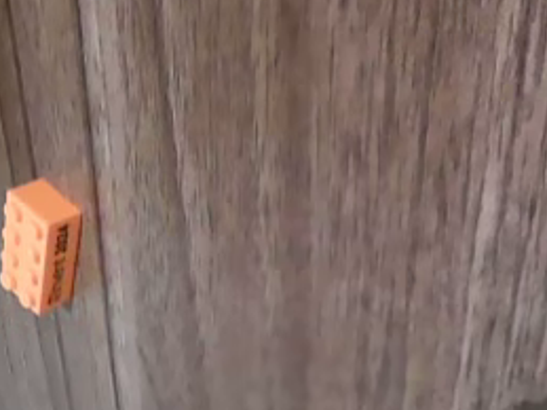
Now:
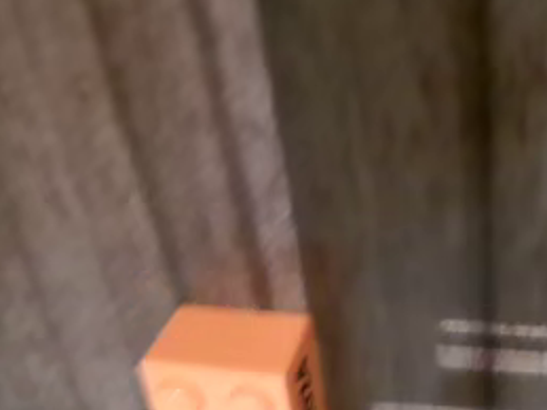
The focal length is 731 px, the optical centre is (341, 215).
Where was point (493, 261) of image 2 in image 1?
[92, 176]
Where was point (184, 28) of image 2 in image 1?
[12, 58]
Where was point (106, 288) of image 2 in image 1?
out of view
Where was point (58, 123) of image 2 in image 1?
out of view
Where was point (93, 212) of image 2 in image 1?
out of view
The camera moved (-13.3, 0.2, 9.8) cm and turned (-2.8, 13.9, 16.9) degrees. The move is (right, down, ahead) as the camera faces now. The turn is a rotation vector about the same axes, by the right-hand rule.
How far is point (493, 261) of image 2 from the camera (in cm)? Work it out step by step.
Match in image 1: (92, 176)
Lens distortion: small
Corrected for the turn = (92, 176) rotated by (2.8, -13.9, -16.9) degrees = (-133, 245)
Disparity in x = -133 - 493 = -626 px
Pixels from centre = -133 - 341 = -474 px
Depth = (focal length * move right - pixels from centre * move ahead) / disparity = (731 * (-13.3) - (-474) * 9.8) / (-626) = (-9722.3 - (-4645.2)) / (-626) = -5077.1 / (-626) = 8.1 cm
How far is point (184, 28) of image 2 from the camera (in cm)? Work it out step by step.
Match in image 1: (12, 58)
Lens distortion: small
Corrected for the turn = (12, 58) rotated by (2.8, -13.9, -16.9) degrees = (-281, 141)
Disparity in x = -281 - 184 = -465 px
Pixels from centre = -281 - 341 = -622 px
Depth = (focal length * move right - pixels from centre * move ahead) / disparity = (731 * (-13.3) - (-622) * 9.8) / (-465) = (-9722.3 - (-6095.6)) / (-465) = -3626.7 / (-465) = 7.8 cm
